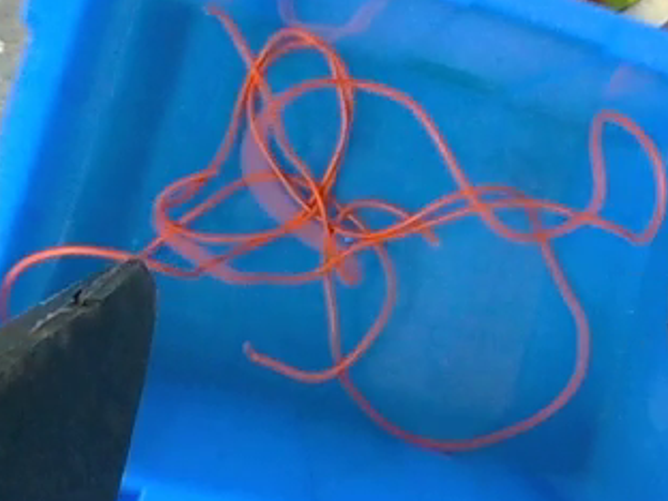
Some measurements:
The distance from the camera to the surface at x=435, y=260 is 33.3 centimetres.
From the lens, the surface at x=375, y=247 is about 33.1 centimetres away.
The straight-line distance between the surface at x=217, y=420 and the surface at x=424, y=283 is 8.9 centimetres.
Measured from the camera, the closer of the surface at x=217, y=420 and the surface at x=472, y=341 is the surface at x=217, y=420.
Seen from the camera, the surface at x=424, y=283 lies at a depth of 33.3 centimetres.
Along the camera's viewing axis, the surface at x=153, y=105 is 32.0 centimetres out.
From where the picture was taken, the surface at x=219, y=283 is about 32.7 centimetres away.
